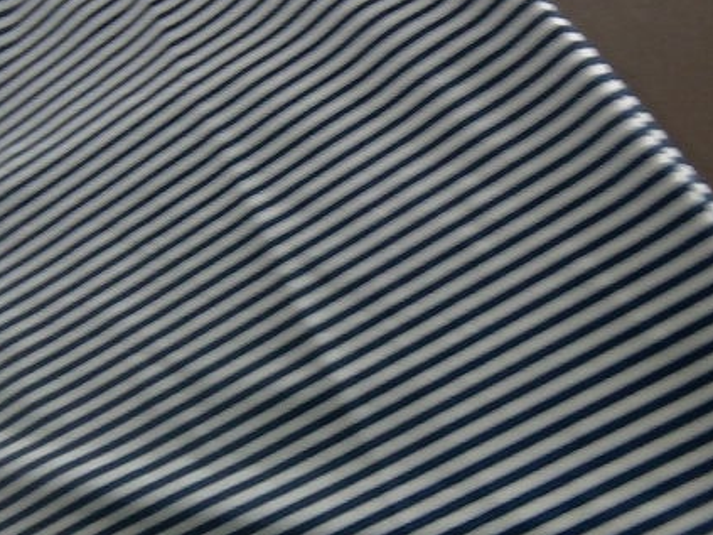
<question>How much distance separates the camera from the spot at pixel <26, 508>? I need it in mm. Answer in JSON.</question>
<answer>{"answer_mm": 285}</answer>
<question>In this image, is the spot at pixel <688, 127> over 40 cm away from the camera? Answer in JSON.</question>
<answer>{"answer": false}</answer>
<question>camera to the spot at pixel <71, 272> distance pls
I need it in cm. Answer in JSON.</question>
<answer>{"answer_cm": 29.5}</answer>
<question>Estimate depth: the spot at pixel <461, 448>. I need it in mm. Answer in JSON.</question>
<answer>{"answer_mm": 227}</answer>
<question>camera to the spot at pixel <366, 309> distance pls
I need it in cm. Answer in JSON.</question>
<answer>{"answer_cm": 24.3}</answer>
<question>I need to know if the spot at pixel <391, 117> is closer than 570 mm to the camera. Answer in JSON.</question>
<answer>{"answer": true}</answer>
